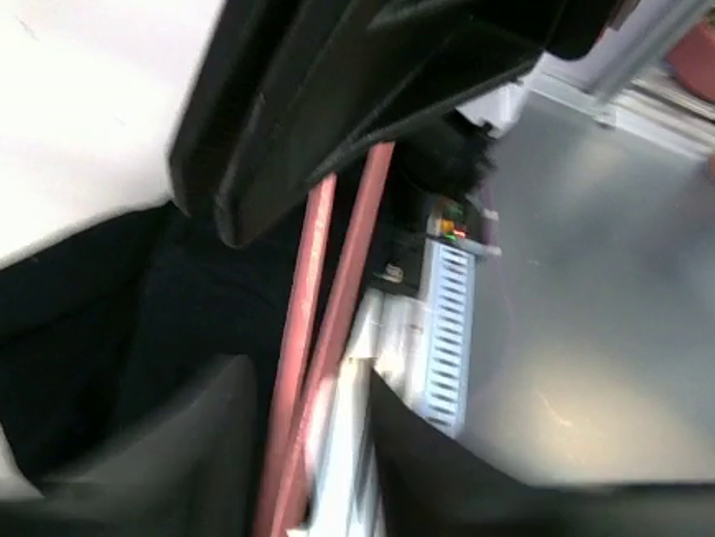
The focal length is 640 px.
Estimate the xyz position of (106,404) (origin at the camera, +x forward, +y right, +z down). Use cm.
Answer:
(43.9, -17.8, 9.6)

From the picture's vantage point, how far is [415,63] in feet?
0.388

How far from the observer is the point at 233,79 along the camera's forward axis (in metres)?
0.093

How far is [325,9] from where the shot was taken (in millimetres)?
87

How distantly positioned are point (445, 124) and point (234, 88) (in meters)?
0.433

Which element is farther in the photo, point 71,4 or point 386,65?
point 71,4

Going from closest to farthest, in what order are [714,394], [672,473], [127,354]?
[127,354] < [672,473] < [714,394]

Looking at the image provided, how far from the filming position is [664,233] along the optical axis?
0.780 meters

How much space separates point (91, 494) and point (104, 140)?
0.542 metres

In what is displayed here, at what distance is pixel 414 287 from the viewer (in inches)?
23.31

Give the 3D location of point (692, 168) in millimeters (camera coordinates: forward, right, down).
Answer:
(866, 432, -128)

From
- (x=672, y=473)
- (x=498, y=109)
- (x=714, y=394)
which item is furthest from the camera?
(x=714, y=394)

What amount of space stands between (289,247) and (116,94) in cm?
23.1

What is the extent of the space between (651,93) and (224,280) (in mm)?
715

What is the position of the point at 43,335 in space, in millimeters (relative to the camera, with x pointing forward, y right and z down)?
(449, -229, 48)

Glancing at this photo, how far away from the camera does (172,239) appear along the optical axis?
468 millimetres

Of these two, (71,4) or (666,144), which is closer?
(71,4)

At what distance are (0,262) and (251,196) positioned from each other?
45.3cm

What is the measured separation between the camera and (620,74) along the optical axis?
2.733 feet

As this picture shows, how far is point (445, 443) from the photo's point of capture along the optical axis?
0.094 m

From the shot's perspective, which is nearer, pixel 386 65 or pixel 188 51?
pixel 386 65

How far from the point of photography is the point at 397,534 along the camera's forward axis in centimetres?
6.5

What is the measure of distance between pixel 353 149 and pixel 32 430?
399 millimetres
